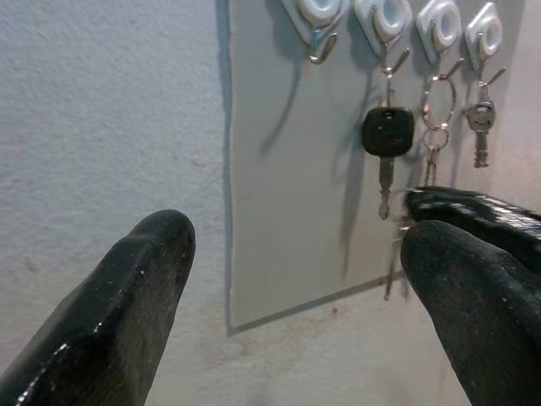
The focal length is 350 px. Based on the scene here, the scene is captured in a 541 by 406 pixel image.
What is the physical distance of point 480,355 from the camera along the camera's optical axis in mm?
70

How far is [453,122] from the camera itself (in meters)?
0.301

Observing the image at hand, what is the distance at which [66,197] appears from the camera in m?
0.166

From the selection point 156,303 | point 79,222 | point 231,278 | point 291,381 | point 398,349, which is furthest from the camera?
point 398,349

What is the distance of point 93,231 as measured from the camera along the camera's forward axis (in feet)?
0.576

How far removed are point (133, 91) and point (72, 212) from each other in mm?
67

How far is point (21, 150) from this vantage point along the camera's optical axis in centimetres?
15.3

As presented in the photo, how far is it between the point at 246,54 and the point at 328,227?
13.1 centimetres

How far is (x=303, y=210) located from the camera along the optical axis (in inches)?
9.42

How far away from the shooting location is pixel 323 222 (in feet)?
0.825

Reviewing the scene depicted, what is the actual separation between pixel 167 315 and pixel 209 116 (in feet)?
0.437

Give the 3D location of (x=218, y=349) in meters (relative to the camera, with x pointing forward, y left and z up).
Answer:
(0.232, 0.038, -0.100)

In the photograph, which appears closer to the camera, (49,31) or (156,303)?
(156,303)

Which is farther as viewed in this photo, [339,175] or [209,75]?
[339,175]

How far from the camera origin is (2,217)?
0.507 ft

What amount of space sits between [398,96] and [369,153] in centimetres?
5.2

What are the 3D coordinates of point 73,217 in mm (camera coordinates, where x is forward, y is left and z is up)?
(169, 100, -8)

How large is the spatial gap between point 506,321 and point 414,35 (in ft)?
0.810

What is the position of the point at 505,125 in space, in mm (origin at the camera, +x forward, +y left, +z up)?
(363, -243, 81)

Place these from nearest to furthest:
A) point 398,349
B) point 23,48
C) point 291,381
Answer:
point 23,48
point 291,381
point 398,349

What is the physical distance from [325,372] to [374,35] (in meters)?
0.270

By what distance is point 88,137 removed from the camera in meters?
0.165

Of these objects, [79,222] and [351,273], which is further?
[351,273]
